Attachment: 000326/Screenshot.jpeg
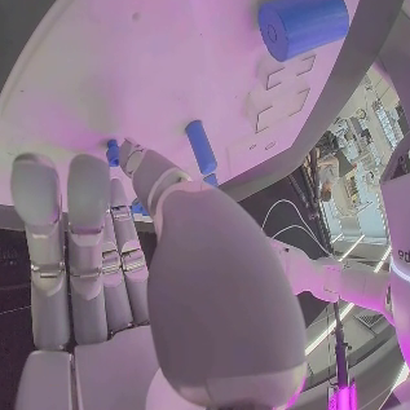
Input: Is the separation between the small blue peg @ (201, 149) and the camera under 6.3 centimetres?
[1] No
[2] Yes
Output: [1] No
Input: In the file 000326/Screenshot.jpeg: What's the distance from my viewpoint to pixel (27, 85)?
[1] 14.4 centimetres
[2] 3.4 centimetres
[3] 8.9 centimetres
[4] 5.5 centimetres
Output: [4] 5.5 centimetres
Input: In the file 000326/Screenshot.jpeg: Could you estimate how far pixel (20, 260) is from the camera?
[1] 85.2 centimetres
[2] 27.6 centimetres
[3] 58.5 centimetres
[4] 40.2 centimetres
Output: [4] 40.2 centimetres
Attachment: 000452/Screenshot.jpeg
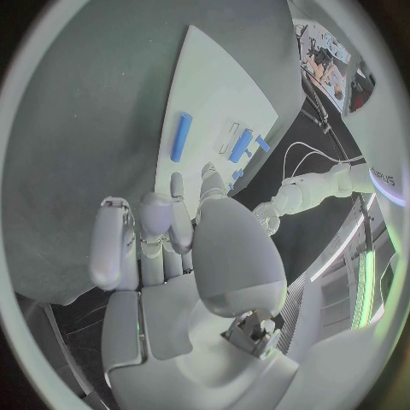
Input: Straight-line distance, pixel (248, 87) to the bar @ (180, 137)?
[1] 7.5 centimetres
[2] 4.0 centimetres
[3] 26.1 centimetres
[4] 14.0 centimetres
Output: [4] 14.0 centimetres
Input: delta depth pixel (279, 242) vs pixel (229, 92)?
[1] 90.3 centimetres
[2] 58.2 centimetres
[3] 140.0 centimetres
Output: [1] 90.3 centimetres
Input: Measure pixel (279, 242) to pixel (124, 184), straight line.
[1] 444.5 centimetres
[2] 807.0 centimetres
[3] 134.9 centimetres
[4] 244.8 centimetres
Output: [3] 134.9 centimetres
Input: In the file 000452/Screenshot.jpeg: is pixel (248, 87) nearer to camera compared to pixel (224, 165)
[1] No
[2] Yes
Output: [2] Yes
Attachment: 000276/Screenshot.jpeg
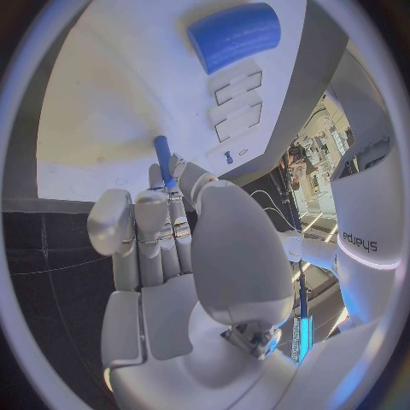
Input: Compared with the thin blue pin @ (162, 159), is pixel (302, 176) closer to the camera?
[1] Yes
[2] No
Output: [2] No
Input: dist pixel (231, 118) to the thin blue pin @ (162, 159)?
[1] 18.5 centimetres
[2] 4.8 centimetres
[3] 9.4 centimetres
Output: [3] 9.4 centimetres
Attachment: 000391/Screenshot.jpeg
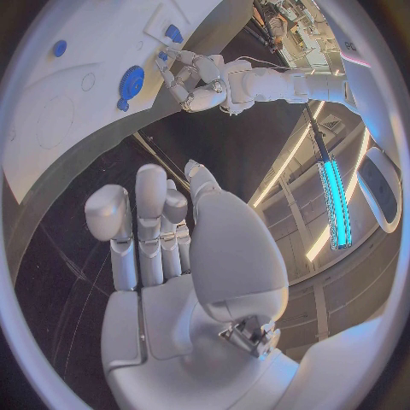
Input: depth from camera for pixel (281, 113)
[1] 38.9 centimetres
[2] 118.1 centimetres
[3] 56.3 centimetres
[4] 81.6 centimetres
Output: [4] 81.6 centimetres
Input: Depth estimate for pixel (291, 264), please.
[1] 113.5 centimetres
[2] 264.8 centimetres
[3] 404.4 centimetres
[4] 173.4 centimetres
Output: [4] 173.4 centimetres
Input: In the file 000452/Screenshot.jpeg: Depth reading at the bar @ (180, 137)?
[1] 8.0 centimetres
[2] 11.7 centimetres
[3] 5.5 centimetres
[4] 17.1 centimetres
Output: [2] 11.7 centimetres
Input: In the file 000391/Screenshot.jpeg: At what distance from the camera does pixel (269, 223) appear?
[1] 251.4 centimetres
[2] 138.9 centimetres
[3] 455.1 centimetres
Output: [1] 251.4 centimetres
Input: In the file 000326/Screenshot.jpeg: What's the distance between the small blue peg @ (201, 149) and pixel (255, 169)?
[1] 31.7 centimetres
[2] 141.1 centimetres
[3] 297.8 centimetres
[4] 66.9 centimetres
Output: [1] 31.7 centimetres
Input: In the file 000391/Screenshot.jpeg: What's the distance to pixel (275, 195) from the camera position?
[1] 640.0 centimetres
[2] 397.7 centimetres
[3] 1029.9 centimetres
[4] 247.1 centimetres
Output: [4] 247.1 centimetres
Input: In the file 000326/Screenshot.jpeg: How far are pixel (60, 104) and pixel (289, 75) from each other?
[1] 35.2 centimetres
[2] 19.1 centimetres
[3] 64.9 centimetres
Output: [2] 19.1 centimetres
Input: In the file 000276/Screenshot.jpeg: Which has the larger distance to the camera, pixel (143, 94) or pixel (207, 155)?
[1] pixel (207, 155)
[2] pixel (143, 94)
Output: [1] pixel (207, 155)
